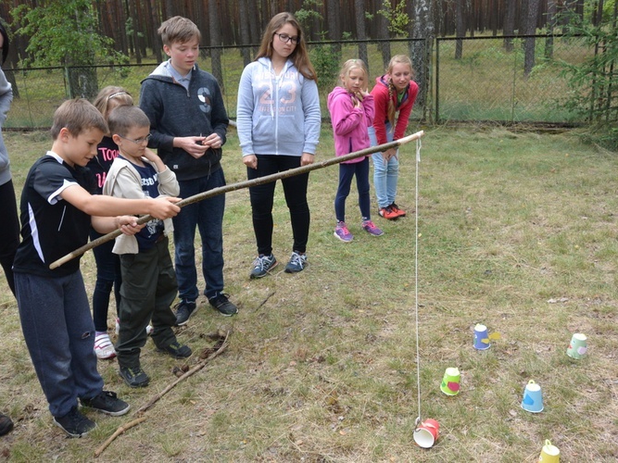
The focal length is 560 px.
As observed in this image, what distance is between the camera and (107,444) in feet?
8.98

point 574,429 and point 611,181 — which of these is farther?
point 611,181

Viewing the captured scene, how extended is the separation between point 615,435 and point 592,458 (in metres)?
0.23

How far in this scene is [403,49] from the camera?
17272 millimetres

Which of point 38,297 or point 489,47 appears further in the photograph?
point 489,47

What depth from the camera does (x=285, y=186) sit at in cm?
443

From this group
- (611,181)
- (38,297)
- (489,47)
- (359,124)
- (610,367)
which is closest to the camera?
(38,297)

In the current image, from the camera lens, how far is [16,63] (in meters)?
24.7

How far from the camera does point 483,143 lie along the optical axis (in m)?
9.46

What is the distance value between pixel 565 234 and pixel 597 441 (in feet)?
9.44

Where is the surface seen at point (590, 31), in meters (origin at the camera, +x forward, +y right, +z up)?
(8.74, 4.35, 3.10)

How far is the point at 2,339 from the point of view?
12.6 feet

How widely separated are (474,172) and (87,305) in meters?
5.97

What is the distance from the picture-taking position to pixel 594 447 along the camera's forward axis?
262cm

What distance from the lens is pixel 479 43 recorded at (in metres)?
12.0

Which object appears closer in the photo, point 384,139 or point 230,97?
point 384,139

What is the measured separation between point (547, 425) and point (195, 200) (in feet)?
6.67

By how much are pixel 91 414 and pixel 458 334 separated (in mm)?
2247

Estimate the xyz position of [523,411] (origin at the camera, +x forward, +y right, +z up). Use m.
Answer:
(2.88, 1.09, -0.92)

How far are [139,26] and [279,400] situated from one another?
26005 millimetres

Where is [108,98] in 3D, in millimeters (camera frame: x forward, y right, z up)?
(3125, -1117, 742)

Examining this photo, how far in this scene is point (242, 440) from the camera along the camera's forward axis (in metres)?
2.76

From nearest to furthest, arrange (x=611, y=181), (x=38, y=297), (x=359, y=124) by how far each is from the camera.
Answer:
(x=38, y=297) → (x=359, y=124) → (x=611, y=181)
